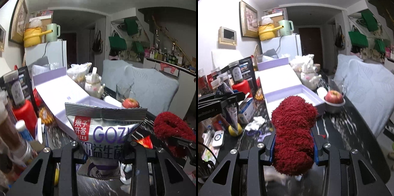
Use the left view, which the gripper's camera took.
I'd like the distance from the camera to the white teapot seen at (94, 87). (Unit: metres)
Somewhere near 0.503 m.
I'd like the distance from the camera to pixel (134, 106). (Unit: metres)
Somewhere near 0.385 m.
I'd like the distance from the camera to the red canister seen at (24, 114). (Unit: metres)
Somewhere near 0.226 m.
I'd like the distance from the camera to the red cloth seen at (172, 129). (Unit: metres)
Somewhere near 0.113 m.
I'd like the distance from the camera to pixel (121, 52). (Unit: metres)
Somewhere near 2.038 m.
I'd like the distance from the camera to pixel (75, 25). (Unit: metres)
Somewhere near 2.368 m.
